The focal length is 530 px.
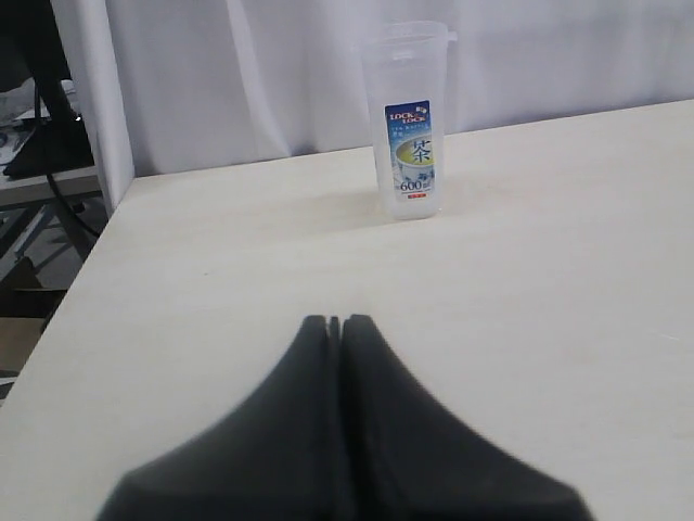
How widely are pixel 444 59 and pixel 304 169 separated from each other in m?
0.246

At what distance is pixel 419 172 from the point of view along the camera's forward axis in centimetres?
49.2

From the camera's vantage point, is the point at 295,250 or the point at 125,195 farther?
the point at 125,195

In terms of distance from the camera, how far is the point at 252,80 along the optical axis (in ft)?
2.031

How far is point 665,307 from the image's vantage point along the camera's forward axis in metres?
0.379

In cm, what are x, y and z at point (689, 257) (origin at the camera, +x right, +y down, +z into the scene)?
(26.9, 1.7, 42.2)

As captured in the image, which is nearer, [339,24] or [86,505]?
[86,505]

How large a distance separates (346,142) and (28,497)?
1.609 ft

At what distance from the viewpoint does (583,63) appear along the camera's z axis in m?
0.650

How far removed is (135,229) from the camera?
56.9cm

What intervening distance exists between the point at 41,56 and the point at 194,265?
42.0cm

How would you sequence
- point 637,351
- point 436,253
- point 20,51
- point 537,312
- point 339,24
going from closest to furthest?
1. point 637,351
2. point 537,312
3. point 436,253
4. point 339,24
5. point 20,51

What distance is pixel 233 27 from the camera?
23.00 inches

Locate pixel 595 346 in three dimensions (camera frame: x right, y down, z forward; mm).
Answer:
(166, 73, 357)

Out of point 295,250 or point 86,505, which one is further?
point 295,250

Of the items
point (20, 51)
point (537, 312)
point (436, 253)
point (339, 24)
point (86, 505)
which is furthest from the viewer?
point (20, 51)

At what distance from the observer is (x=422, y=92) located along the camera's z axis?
0.453 meters

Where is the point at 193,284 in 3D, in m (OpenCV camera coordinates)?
(-0.134, 0.043, 0.472)

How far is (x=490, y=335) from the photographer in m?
0.377

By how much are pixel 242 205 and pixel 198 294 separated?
0.153 meters

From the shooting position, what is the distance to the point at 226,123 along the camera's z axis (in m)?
0.646

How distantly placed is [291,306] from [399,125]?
18.4 centimetres

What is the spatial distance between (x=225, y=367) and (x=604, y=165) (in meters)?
0.435
